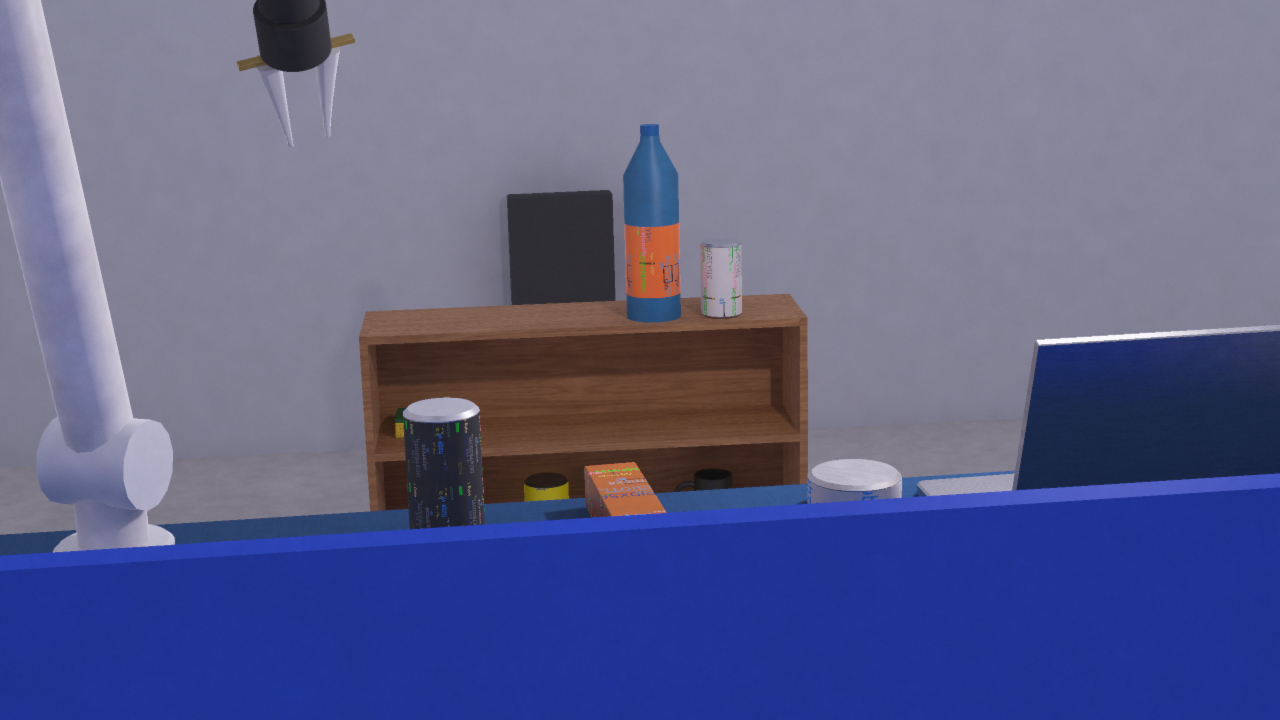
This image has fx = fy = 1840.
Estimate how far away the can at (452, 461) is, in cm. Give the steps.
Real size: about 6.4 cm
Edge pixels: (406, 464), (481, 460)
Size in the image = sqrt((481 - 406)^2 + (464 - 460)^2) = 75 px
Distance = focal length * real size / size in the image = 1840 * 6.4 / 75 = 157.0 cm
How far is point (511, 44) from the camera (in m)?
4.744
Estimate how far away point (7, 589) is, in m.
0.819
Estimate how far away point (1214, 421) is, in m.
1.434
